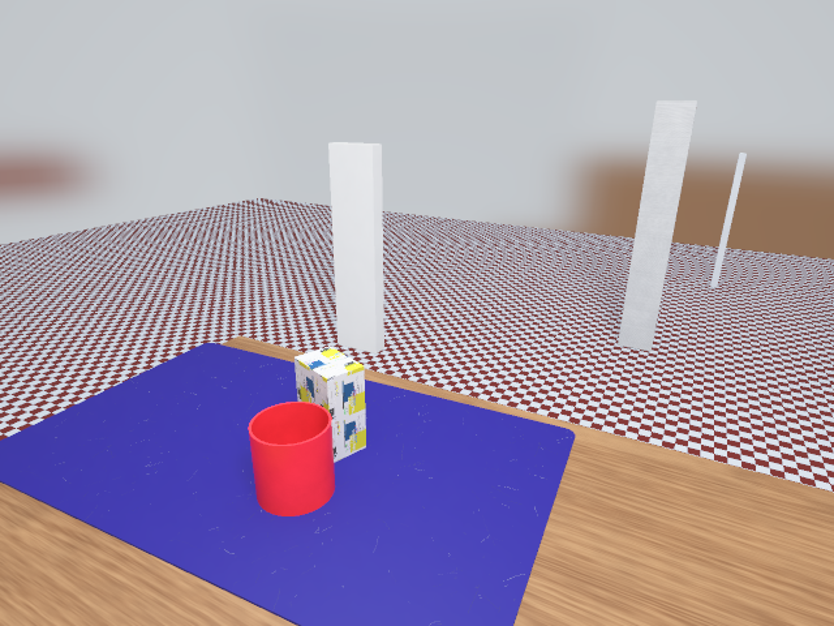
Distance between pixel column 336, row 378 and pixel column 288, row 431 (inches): 3
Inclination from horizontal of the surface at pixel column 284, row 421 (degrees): 90
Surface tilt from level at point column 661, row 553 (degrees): 0
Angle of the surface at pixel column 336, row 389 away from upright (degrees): 0
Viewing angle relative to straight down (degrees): 69
